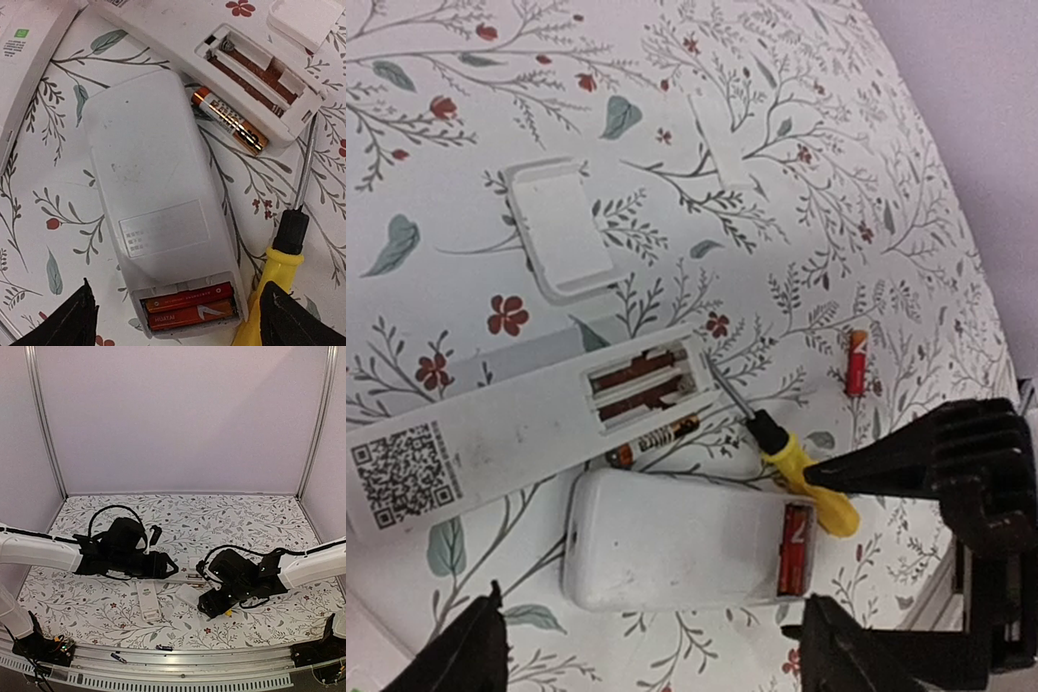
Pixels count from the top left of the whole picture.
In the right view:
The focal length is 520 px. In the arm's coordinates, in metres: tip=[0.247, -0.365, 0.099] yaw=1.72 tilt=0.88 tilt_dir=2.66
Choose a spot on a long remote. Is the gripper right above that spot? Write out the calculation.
Long remote: pixel (475, 443)
Spot straight below the gripper: (496, 556)
Offset right in the image ≈ -0.014 m
Offset up in the image ≈ 0.040 m
Image right, in the arm's axes = (cos(yaw), sin(yaw)) = (cos(1.72), sin(1.72)) = (-0.149, 0.989)
Image up, in the arm's axes = (-sin(yaw), cos(yaw)) = (-0.989, -0.149)
Move = offset right * image right + offset up * image up = -0.014 * (-0.149, 0.989) + 0.040 * (-0.989, -0.149) = (-0.037, -0.020) m
Target = tip + move = (0.247, -0.365) + (-0.037, -0.020) = (0.210, -0.385) m
Length of the move = sqrt((-0.037)^2 + (-0.020)^2) = 0.042 m
Lined up (within 0.02 m)? 0.042 >= 0.02, so no
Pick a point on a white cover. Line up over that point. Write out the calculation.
White cover: pixel (558, 229)
Spot straight below the gripper: (496, 556)
Offset right in the image ≈ 0.019 m
Offset up in the image ≈ 0.128 m
Image right, in the arm's axes = (cos(yaw), sin(yaw)) = (cos(1.72), sin(1.72)) = (-0.149, 0.989)
Image up, in the arm's axes = (-sin(yaw), cos(yaw)) = (-0.989, -0.149)
Move = offset right * image right + offset up * image up = 0.019 * (-0.149, 0.989) + 0.128 * (-0.989, -0.149) = (-0.129, 0.000) m
Target = tip + move = (0.247, -0.365) + (-0.129, 0.000) = (0.118, -0.365) m
Length of the move = sqrt((-0.129)^2 + 0.000^2) = 0.129 m
Lined up before the move (within 0.02 m)? 0.129 >= 0.02, so no
